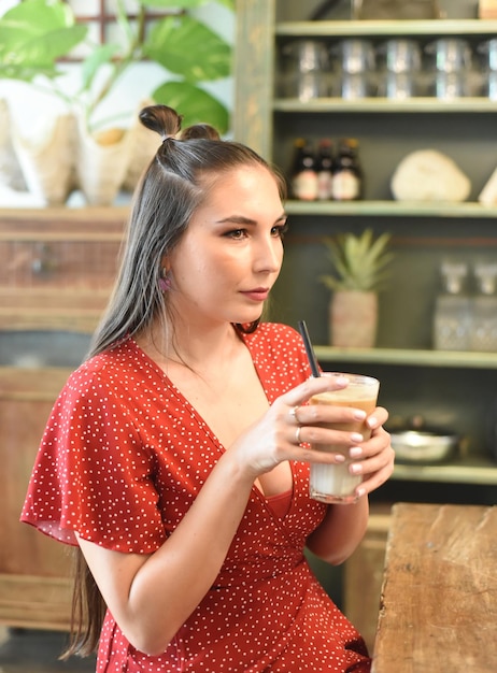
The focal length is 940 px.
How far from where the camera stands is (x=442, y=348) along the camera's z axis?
318 centimetres

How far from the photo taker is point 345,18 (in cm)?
330

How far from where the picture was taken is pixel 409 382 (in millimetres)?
3420

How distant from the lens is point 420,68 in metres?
3.21

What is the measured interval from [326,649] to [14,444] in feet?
6.01

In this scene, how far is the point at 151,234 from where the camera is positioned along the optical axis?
1.49 metres

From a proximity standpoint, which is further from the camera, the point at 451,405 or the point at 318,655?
the point at 451,405

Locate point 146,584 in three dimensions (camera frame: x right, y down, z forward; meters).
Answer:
(-0.14, 0.34, 1.30)

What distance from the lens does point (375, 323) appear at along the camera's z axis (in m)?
3.29

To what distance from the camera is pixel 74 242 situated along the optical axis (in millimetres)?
3014

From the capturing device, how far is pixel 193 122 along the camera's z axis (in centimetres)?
329

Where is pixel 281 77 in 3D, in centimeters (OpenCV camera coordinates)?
(12, -91, 331)

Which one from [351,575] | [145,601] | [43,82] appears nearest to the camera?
[145,601]

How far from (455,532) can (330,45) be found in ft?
6.80

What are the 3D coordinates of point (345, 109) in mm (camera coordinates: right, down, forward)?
(318, -743, 3076)

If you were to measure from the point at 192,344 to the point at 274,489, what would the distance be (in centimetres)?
27

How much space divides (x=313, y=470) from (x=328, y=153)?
209 centimetres

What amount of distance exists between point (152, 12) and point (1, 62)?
0.61 m

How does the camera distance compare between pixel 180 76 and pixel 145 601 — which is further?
pixel 180 76

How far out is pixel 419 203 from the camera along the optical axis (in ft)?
10.2

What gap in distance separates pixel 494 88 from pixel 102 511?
7.32 ft

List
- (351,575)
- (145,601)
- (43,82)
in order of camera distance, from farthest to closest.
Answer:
1. (43,82)
2. (351,575)
3. (145,601)

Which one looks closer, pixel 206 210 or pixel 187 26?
pixel 206 210
